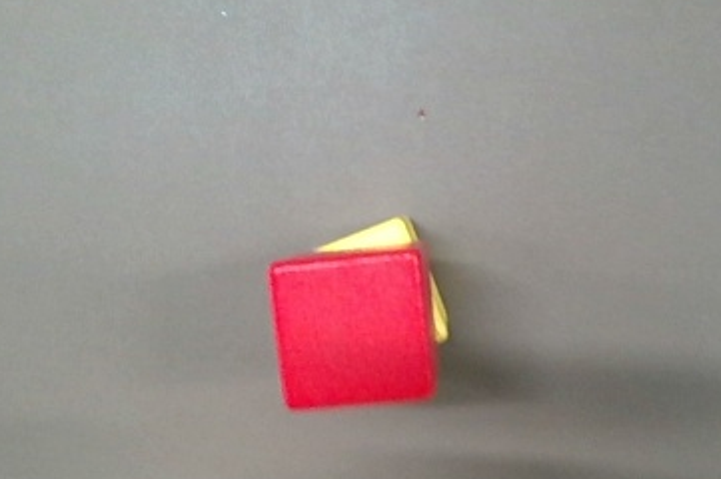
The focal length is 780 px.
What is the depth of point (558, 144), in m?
0.328
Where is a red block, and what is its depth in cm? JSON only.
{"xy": [354, 312], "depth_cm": 24.0}
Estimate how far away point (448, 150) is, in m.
0.333
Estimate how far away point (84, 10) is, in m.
0.341
